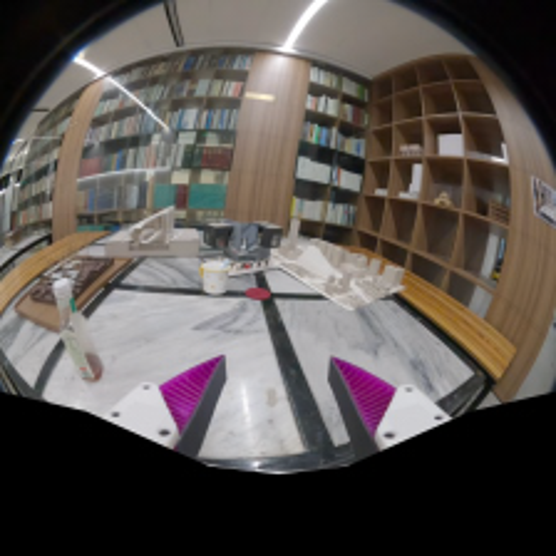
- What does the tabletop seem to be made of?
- It seems to be made of white marble with gray veins and dark strips.
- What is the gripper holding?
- Nothing; its jaws are empty
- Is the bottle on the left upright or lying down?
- Upright
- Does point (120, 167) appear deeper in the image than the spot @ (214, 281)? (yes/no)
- Yes
